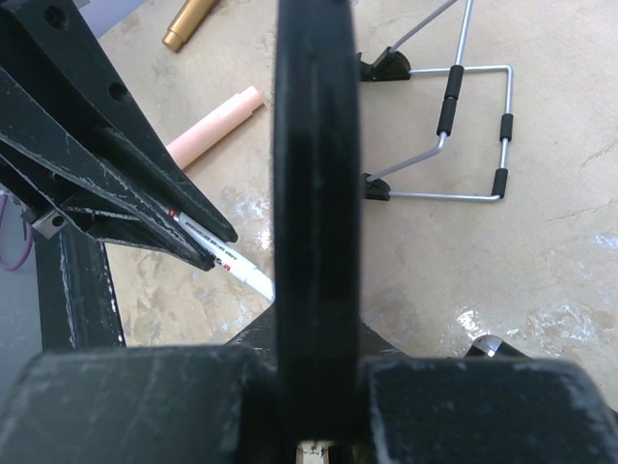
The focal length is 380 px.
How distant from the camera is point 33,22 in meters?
0.140

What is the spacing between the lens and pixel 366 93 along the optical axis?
0.434 m

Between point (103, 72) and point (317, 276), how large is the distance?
0.518ft

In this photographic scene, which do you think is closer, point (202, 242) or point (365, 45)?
point (202, 242)

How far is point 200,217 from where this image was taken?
0.580 ft

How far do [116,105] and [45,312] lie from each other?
0.449 m

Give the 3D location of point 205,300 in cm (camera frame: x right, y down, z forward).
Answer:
(-12.2, 6.8, 41.3)

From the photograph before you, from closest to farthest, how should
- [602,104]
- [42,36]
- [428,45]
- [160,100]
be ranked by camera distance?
[42,36] → [602,104] → [428,45] → [160,100]

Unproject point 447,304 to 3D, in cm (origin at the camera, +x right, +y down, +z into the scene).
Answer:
(11.1, 5.6, 32.2)

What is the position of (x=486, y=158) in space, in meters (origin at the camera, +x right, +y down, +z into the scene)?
(0.159, -0.075, 0.355)

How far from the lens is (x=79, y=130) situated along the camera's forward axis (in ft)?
0.543

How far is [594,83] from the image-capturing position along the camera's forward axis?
343 millimetres

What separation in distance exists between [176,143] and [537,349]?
0.438 m

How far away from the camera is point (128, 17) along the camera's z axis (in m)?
0.702

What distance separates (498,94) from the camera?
0.372m

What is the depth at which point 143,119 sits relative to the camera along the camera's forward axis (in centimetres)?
16.6

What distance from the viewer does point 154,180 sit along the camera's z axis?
0.561ft

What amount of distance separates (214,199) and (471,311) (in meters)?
0.311

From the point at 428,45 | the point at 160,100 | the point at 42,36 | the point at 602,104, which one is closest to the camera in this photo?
the point at 42,36

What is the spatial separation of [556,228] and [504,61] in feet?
0.615

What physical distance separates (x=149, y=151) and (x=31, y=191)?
6.3 centimetres

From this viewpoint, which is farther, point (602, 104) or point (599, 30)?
point (599, 30)
